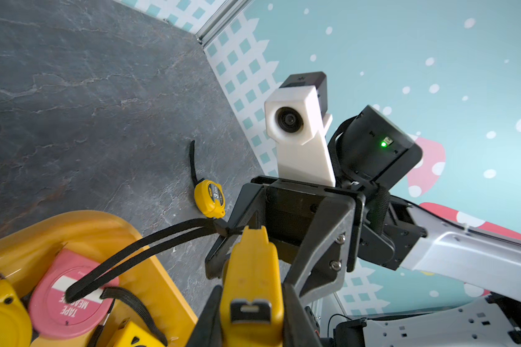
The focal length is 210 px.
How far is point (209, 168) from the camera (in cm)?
42.7
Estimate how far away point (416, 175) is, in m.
0.538
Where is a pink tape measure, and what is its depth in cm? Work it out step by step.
Location: (62, 320)
Opposite edges: (41, 280), (101, 320)
Apparent span = sqrt((101 - 41)^2 + (320 - 280)^2) = 72 px
True span ≈ 5.7 cm
Depth = focal length * true span / apparent span = 210 * 5.7 / 72 = 16.6 cm
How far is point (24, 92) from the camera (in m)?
0.219
